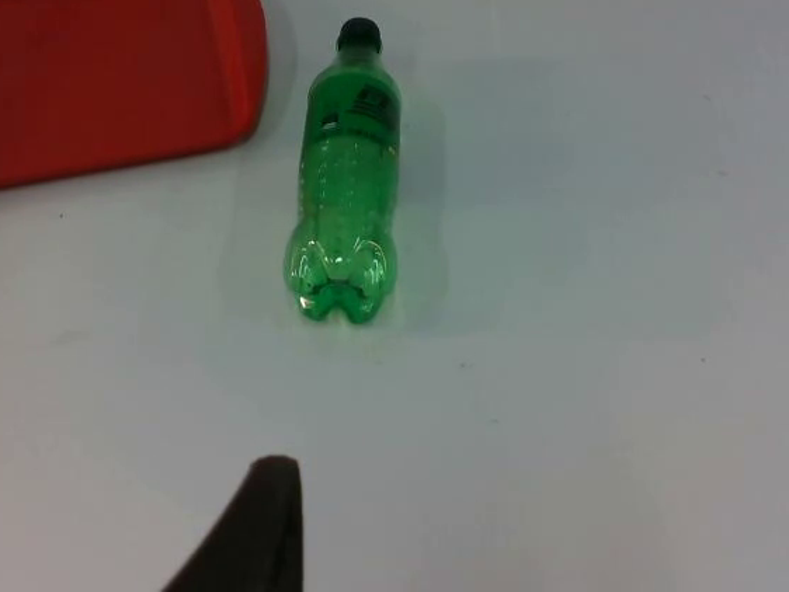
Let me know whether the bottle located at (341, 251) exceeds 1.6 inches in width. Answer: yes
whats closer to the camera the bottle located at (341, 251) or the black cap located at (360, 31) Answer: the bottle
